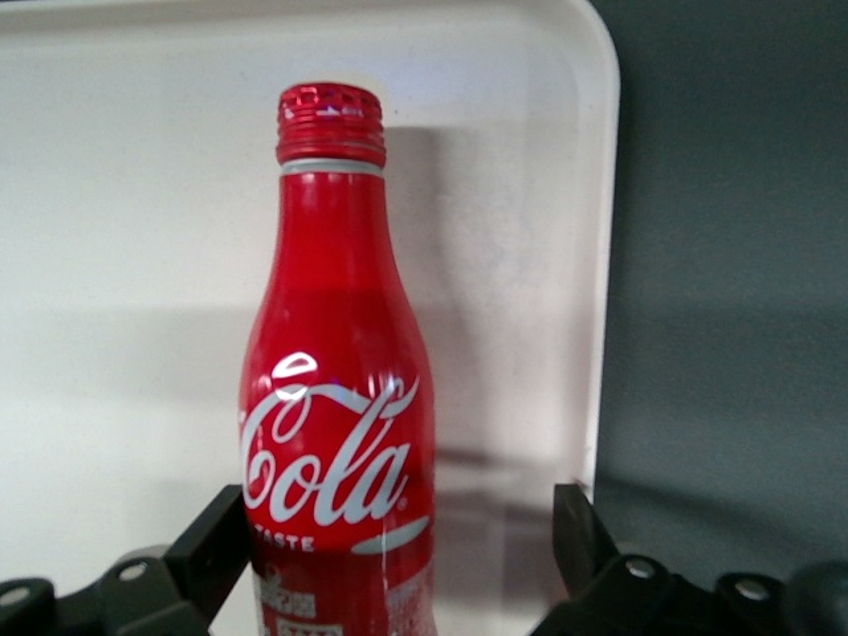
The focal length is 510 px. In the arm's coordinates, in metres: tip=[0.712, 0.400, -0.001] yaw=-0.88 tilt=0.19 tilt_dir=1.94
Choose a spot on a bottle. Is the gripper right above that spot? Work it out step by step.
Bottle: at (339, 398)
Going straight down, the gripper lands at: (397, 494)
Error right in the image ~ -0.003 m
Error up in the image ~ 0.039 m
Image right, in the arm's axes = (cos(yaw), sin(yaw)) = (cos(-0.88), sin(-0.88)) = (0.637, -0.771)
Image up, in the arm's axes = (-sin(yaw), cos(yaw)) = (0.771, 0.637)
Move = error right * image right + error up * image up = -0.003 * (0.637, -0.771) + 0.039 * (0.771, 0.637) = (0.028, 0.027) m
Goal = tip + move = (0.712, 0.400) + (0.028, 0.027) = (0.740, 0.427) m
Distance to move = sqrt(0.028**2 + 0.027**2) = 0.039 m
Lined up (within 0.02 m)? 0.039 >= 0.02, so no
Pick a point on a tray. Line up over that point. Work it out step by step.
Tray: at (133, 199)
Going straight down, the gripper lands at: (397, 494)
Error right in the image ~ -0.098 m
Error up in the image ~ 0.097 m
Image right, in the arm's axes = (cos(yaw), sin(yaw)) = (cos(-0.88), sin(-0.88)) = (0.637, -0.771)
Image up, in the arm's axes = (-sin(yaw), cos(yaw)) = (0.771, 0.637)
Move = error right * image right + error up * image up = -0.098 * (0.637, -0.771) + 0.097 * (0.771, 0.637) = (0.012, 0.137) m
Goal = tip + move = (0.712, 0.400) + (0.012, 0.137) = (0.724, 0.537) m
Distance to move = sqrt(0.012**2 + 0.137**2) = 0.138 m
Already lined up (within 0.02 m)? 0.138 >= 0.02, so no
